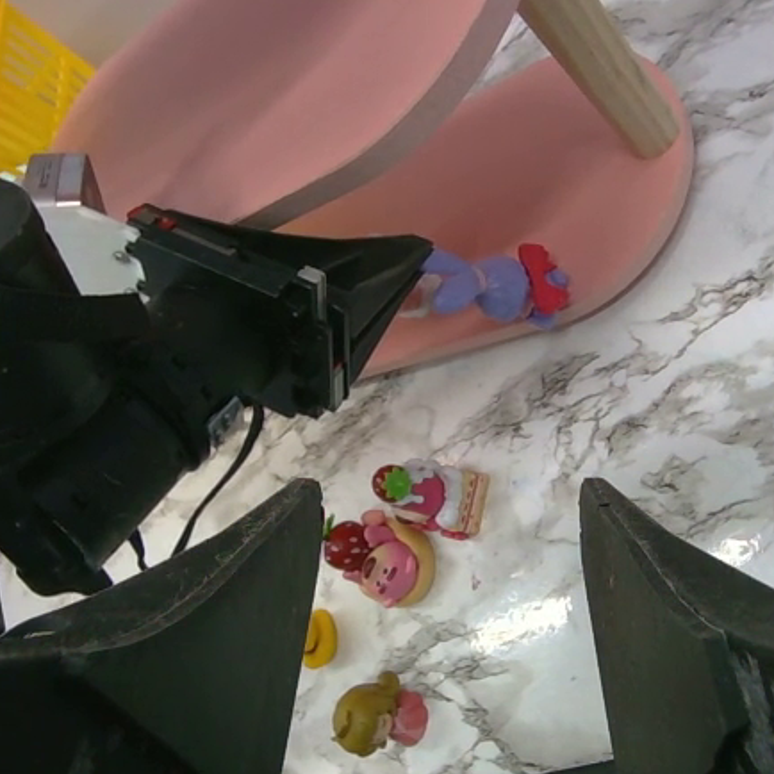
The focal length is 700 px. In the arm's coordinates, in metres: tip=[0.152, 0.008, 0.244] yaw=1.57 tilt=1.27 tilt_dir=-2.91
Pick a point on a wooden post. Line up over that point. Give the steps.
Wooden post: at (562, 9)
Spot straight below the gripper: (767, 573)
Offset right in the image ~ -0.008 m
Offset up in the image ~ 0.216 m
Image right, in the arm's axes = (cos(yaw), sin(yaw)) = (cos(1.57), sin(1.57)) = (0.001, 1.000)
Image up, in the arm's axes = (-sin(yaw), cos(yaw)) = (-1.000, 0.001)
Move = offset right * image right + offset up * image up = -0.008 * (0.001, 1.000) + 0.216 * (-1.000, 0.001) = (-0.216, -0.008) m
Goal = tip + move = (0.152, 0.008) + (-0.216, -0.008) = (-0.064, 0.000) m
Length of the move = sqrt((-0.216)**2 + (-0.008)**2) = 0.216 m
Lined up before moving (within 0.02 m)? 0.216 >= 0.02, so no
